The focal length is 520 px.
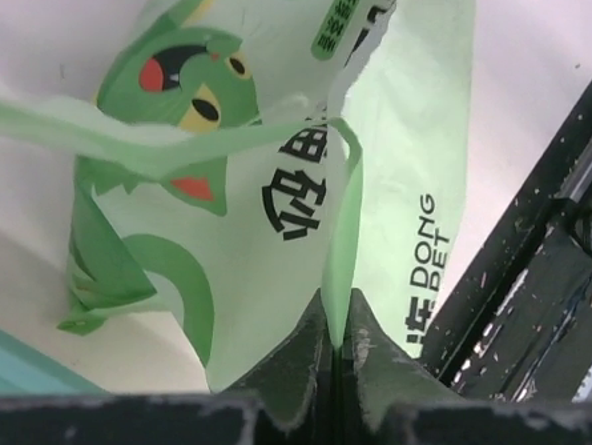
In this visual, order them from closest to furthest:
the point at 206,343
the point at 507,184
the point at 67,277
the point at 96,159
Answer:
1. the point at 206,343
2. the point at 96,159
3. the point at 67,277
4. the point at 507,184

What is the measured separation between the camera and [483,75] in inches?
15.97

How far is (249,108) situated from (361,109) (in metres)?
0.068

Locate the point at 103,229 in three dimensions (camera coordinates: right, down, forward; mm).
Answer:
(-89, 3, 252)

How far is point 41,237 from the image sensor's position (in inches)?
12.71

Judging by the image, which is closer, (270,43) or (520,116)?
(270,43)

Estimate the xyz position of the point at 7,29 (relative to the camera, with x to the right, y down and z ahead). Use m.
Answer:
(-0.167, -0.112, 0.317)

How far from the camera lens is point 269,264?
192 mm

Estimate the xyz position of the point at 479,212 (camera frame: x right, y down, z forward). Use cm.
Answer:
(14.8, -0.8, 40.7)

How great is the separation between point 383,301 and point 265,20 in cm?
14.5

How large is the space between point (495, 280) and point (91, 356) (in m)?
0.308

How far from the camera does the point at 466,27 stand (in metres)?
0.219

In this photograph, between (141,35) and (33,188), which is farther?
(33,188)

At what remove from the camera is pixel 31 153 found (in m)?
0.320

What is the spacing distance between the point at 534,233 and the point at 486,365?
0.120 metres

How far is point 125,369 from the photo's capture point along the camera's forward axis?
33.6 cm

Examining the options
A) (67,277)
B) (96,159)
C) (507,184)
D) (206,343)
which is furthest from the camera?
(507,184)

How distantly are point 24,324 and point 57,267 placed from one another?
0.124ft

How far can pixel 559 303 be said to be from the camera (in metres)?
0.426

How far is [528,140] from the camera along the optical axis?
419mm

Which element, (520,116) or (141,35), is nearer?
(141,35)

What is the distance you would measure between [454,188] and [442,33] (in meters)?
0.068

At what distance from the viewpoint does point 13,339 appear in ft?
0.802
